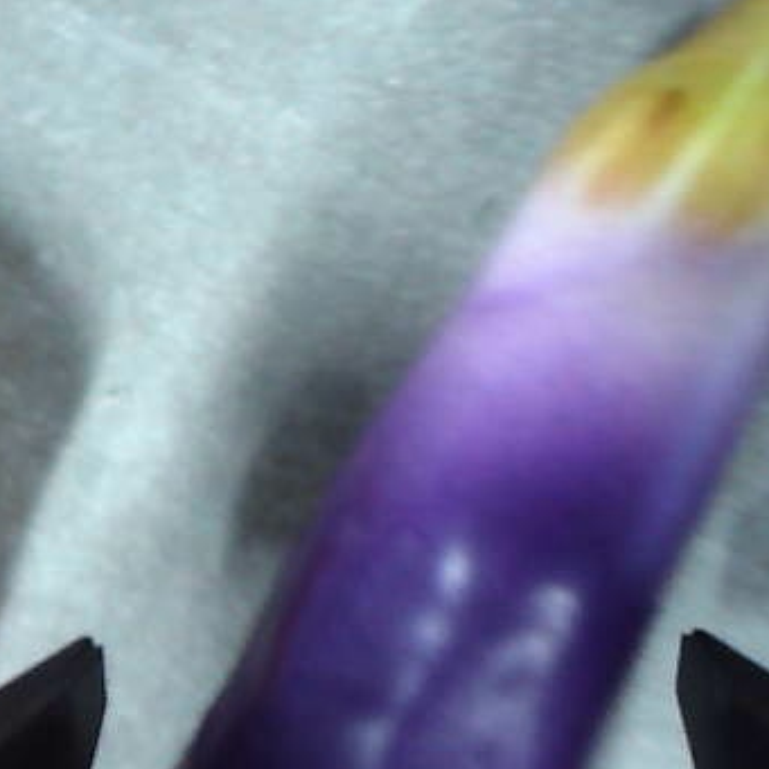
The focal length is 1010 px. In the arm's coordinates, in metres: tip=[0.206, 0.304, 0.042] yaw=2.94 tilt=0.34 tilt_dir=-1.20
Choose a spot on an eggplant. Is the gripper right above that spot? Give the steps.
Eggplant: pixel (485, 630)
Going straight down, the gripper lands at: (398, 667)
Offset right in the image ≈ 0.011 m
Offset up in the image ≈ 0.010 m
Image right, in the arm's axes = (cos(yaw), sin(yaw)) = (cos(2.94), sin(2.94)) = (-0.980, 0.200)
Image up, in the arm's axes = (-sin(yaw), cos(yaw)) = (-0.200, -0.980)
Move = offset right × image right + offset up × image up = 0.011 × (-0.980, 0.200) + 0.010 × (-0.200, -0.980) = (-0.013, -0.008) m
Target = tip + move = (0.206, 0.304) + (-0.013, -0.008) = (0.193, 0.296) m
Distance to move = √((-0.013)² + (-0.008)²) = 0.015 m
Lined up (within 0.02 m)? 0.015 < 0.02, so yes
